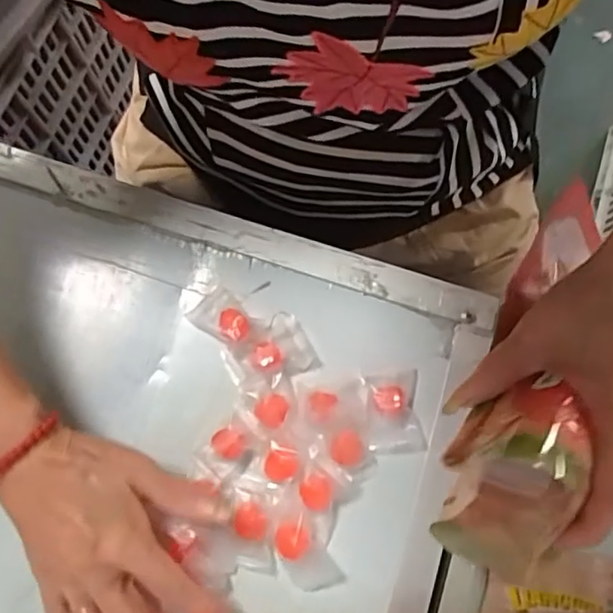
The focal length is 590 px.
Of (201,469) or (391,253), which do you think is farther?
(391,253)

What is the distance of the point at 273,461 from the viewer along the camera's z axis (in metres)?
0.38

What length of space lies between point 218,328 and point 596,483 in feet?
0.78

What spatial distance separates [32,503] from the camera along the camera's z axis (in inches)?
12.55

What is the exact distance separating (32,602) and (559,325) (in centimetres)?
34.8

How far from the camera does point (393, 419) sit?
15.08 inches

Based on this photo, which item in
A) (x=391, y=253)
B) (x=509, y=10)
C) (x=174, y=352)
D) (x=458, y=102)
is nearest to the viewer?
(x=509, y=10)

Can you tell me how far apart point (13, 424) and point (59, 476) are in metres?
0.04

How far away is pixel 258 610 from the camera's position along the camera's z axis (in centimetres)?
36.3

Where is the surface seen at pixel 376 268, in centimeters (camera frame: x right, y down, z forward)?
(4.9, -2.6, 41.3)

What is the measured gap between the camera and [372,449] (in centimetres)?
38.4

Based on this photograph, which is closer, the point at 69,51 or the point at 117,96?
the point at 69,51

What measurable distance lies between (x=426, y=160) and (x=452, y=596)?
0.946 ft

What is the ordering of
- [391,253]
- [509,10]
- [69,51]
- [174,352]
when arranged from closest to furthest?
[509,10] < [174,352] < [391,253] < [69,51]

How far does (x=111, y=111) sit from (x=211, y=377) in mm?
788

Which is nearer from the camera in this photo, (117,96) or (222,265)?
(222,265)

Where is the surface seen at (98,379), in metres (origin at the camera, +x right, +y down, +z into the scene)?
(-0.139, 0.049, 0.397)

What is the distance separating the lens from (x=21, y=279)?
41.5 centimetres

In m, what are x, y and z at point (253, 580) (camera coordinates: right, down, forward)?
(-0.033, 0.171, 0.371)

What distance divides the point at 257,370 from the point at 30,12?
567mm

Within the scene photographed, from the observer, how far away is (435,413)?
0.40 m

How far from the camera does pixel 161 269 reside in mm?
416

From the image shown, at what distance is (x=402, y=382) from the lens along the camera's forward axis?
15.48 inches
